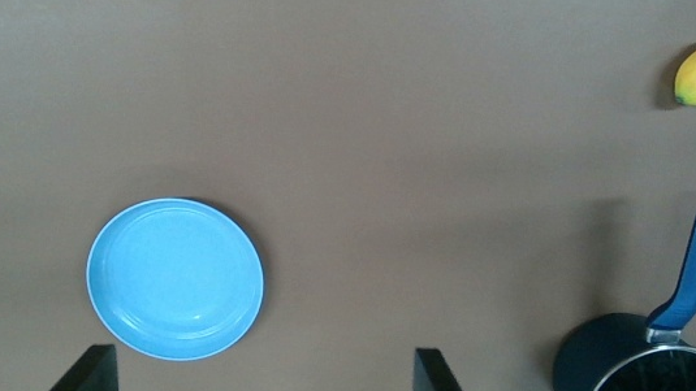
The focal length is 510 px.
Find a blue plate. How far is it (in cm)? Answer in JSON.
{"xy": [173, 279], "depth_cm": 58.4}
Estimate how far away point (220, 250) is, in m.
0.576
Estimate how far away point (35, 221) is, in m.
0.570
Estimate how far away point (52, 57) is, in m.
0.529
